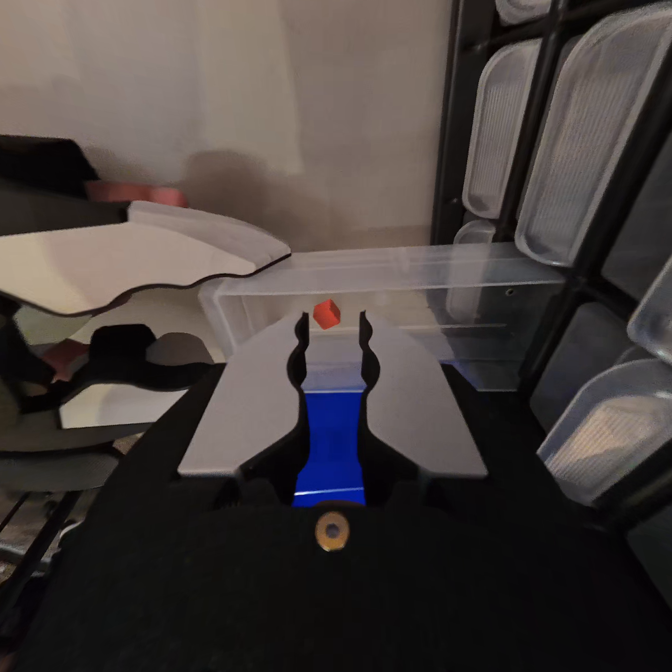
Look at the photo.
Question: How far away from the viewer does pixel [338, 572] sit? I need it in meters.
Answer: about 0.044 m

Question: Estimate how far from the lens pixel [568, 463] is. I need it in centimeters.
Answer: about 8.5 cm

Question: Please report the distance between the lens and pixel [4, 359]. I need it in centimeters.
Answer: about 9.6 cm

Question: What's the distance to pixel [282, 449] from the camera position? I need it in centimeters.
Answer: about 6.7 cm

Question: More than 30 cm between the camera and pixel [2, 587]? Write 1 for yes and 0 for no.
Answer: 1

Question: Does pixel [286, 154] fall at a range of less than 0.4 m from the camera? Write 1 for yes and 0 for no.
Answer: 1

